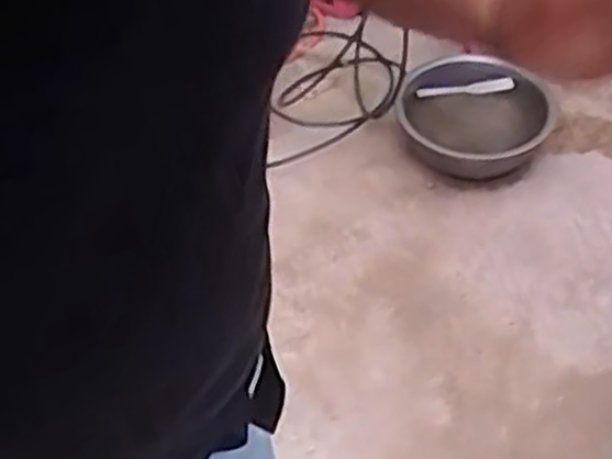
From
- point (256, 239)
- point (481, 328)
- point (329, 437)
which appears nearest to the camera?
point (256, 239)

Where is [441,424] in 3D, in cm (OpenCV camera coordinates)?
(22.8, 32.8, 141.9)

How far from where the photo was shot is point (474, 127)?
181.6cm

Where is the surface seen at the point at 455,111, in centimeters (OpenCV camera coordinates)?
(32.3, -25.3, 183.5)

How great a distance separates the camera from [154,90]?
453 mm

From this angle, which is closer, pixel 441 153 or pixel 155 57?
pixel 155 57

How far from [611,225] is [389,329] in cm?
51.5

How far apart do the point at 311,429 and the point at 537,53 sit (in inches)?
45.08

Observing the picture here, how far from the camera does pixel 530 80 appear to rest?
5.981 ft

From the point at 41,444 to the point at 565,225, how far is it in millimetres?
1417

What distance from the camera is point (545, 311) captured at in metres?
1.547

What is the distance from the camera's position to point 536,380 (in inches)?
56.80

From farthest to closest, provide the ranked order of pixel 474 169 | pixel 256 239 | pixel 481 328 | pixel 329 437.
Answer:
pixel 474 169 > pixel 481 328 > pixel 329 437 > pixel 256 239

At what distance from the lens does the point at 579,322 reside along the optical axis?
1.520 m

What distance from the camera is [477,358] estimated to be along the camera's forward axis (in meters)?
1.497

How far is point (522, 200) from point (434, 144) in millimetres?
216

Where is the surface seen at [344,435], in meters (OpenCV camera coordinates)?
(0.065, 0.337, 1.401)

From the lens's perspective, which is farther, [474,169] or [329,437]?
[474,169]

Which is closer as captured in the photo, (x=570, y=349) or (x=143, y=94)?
(x=143, y=94)

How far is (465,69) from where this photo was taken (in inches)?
74.44

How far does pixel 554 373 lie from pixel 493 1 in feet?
4.000

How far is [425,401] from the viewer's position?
1.451 m

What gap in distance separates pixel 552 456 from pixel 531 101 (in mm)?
793
